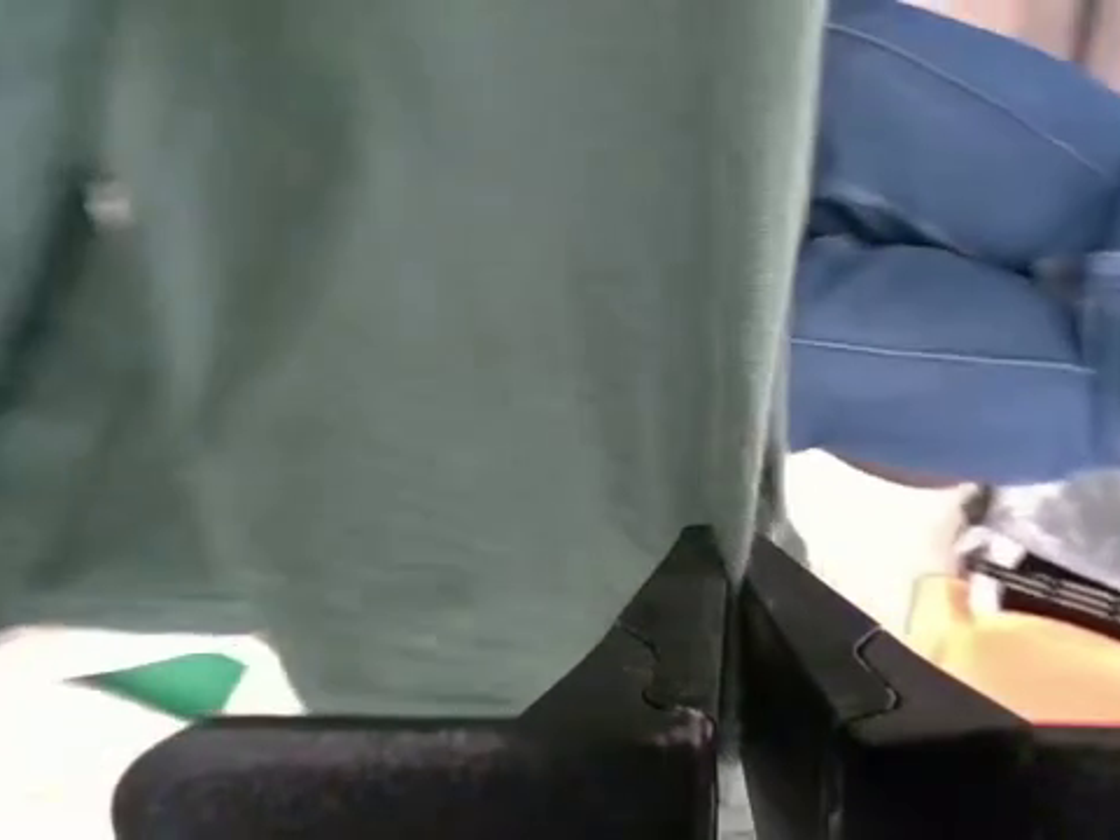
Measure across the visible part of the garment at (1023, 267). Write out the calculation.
Real size ≈ 37.9 cm
Edge pixels: (984, 479), (1062, 64)
Size in the image = sqrt((1062 - 984)^2 + (479 - 64)^2) = 422 px
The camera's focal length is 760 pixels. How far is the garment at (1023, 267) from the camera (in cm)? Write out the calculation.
Depth = focal length * real size / size in the image = 760 * 37.9 / 422 = 68.3 cm
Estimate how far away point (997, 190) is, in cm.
65.7
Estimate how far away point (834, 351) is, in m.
0.603
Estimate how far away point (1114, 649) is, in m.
1.625
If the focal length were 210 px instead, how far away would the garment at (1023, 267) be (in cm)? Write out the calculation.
Depth = focal length * real size / size in the image = 210 * 37.9 / 422 = 18.9 cm
